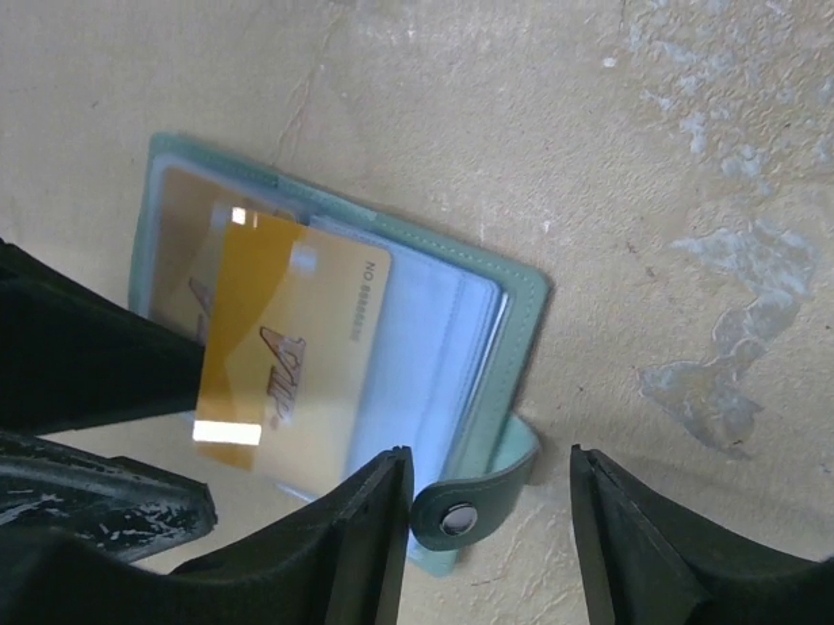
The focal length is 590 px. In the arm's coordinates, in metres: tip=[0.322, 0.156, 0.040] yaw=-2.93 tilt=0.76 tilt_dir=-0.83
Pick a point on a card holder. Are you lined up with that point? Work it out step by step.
Card holder: at (443, 378)
Where the gripper would land if lowered vertically: (489, 476)
Offset right in the image ≈ -0.025 m
Offset up in the image ≈ 0.020 m
Image right, in the arm's axes = (cos(yaw), sin(yaw)) = (cos(-2.93), sin(-2.93)) = (-0.978, -0.210)
Image up, in the arm's axes = (-sin(yaw), cos(yaw)) = (0.210, -0.978)
Move = offset right * image right + offset up * image up = -0.025 * (-0.978, -0.210) + 0.020 * (0.210, -0.978) = (0.029, -0.014) m
Goal = tip + move = (0.322, 0.156) + (0.029, -0.014) = (0.351, 0.142) m
Distance to move = sqrt(0.029^2 + (-0.014)^2) = 0.032 m
Lined up (within 0.02 m)? 0.032 >= 0.02, so no
